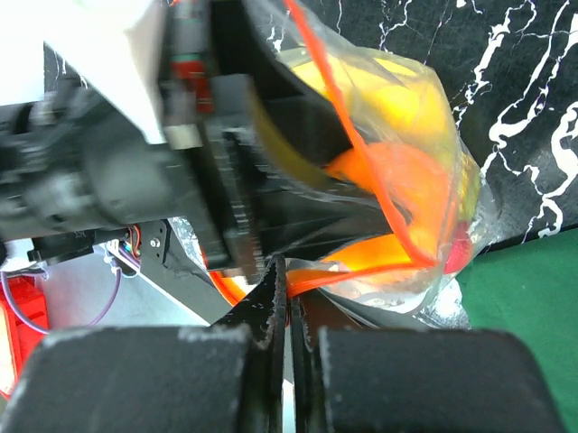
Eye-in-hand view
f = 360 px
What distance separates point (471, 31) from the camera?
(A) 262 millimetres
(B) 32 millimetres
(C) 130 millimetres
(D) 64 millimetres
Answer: (A)
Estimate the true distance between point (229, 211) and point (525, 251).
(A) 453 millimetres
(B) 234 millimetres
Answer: (B)
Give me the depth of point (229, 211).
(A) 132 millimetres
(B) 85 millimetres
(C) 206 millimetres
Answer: (A)
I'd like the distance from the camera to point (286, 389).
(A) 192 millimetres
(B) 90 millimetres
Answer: (B)
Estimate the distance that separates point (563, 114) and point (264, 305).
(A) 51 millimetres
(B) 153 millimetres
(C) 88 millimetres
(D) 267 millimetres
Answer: (D)
